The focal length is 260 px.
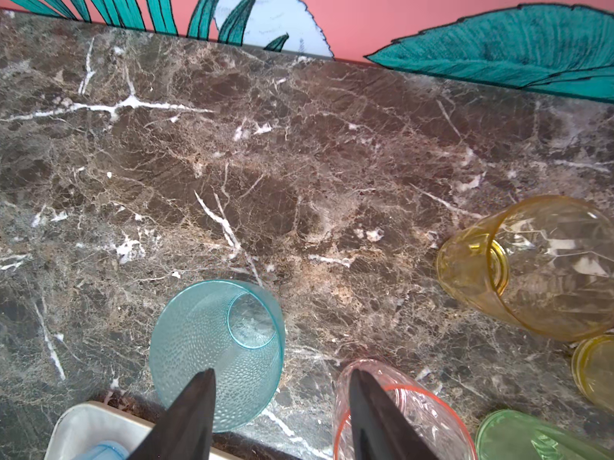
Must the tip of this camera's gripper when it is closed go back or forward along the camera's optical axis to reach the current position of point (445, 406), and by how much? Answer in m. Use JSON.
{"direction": "forward", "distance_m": 0.071}

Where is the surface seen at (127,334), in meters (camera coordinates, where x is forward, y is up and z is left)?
(0.251, -0.103, 0.189)

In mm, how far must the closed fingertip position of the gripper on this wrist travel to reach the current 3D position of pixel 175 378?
89

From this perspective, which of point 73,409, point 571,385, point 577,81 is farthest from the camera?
point 577,81

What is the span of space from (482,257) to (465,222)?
104mm

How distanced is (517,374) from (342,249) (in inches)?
7.35

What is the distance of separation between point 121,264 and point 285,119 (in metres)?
0.23

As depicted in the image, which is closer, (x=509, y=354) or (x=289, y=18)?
(x=509, y=354)

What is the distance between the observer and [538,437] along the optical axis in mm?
244

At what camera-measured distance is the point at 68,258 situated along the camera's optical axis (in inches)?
10.28

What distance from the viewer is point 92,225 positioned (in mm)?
267

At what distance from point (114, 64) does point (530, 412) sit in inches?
21.67

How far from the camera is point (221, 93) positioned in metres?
0.29

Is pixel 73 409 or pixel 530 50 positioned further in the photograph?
pixel 530 50

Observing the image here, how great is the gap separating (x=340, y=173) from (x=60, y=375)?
1.175ft

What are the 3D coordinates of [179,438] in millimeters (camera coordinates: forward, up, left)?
(60, -49, 32)

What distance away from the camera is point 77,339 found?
24.9cm

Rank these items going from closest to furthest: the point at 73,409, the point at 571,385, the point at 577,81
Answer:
the point at 73,409 → the point at 571,385 → the point at 577,81

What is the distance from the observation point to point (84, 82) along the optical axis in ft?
0.96

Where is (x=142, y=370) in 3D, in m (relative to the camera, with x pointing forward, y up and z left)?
(0.246, -0.136, 0.170)

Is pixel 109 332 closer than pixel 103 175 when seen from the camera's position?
Yes

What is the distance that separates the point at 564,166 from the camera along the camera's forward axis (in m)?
0.28

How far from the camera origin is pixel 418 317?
25.9 centimetres

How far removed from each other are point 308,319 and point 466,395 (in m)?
0.15

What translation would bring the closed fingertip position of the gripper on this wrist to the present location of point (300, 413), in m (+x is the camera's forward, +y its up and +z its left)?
(0.152, -0.111, -0.004)

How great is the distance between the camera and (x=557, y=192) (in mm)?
279

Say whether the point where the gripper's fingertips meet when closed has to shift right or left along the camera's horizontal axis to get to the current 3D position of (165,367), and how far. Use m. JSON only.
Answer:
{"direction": "left", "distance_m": 0.072}
